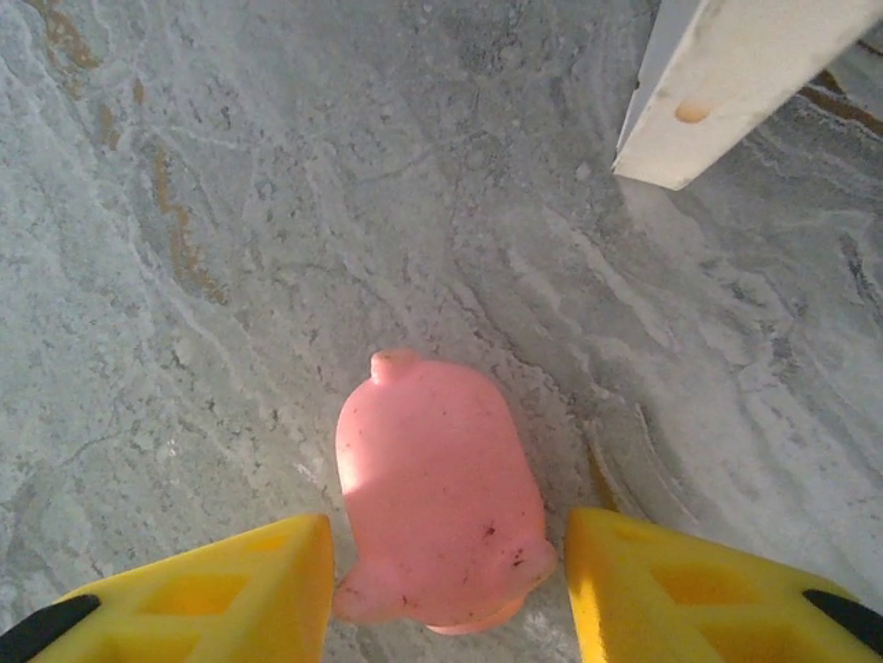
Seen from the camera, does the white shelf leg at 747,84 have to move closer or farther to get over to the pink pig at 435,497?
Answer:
farther
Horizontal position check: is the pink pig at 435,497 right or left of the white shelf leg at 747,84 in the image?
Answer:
left
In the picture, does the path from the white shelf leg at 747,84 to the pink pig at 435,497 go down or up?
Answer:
down
